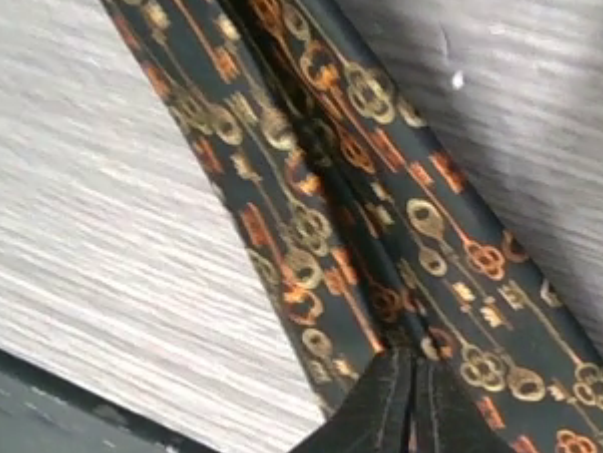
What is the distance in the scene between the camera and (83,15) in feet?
0.732

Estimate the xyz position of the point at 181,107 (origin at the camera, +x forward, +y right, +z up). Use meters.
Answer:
(0.206, -0.026, 0.027)

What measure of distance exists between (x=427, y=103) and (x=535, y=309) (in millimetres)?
49

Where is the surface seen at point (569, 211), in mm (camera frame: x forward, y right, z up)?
(174, 56, 3)

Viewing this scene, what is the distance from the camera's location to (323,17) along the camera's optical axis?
0.177 metres

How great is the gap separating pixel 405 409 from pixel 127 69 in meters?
0.134

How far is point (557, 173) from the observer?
17.3 centimetres

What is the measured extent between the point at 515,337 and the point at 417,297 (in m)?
0.024

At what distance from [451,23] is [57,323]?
160 millimetres

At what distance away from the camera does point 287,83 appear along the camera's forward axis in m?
0.189

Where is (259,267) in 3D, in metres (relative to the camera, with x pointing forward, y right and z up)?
(0.210, -0.009, -0.010)

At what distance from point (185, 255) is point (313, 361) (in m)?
0.049

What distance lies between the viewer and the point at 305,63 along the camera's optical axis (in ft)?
0.606

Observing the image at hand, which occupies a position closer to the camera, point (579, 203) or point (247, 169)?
point (579, 203)

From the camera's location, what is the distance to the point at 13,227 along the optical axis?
26.7 cm

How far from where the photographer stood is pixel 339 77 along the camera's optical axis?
18.1 cm

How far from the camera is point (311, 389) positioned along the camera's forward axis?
23.0 cm

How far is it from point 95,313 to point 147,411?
3.4 cm

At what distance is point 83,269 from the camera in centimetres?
25.8

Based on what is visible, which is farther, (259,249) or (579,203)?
(259,249)

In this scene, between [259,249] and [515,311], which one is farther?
[259,249]
